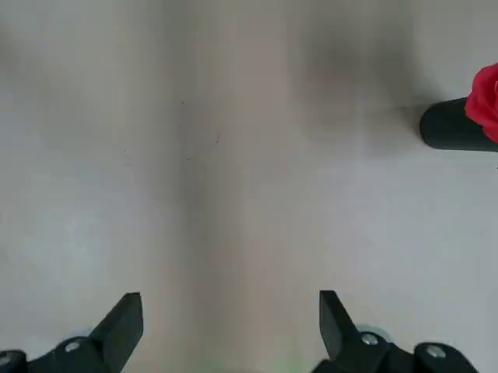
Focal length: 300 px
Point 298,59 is 0.0 cm above the work surface.
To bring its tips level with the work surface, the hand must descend 47.3 cm.
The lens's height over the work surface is 61.8 cm.
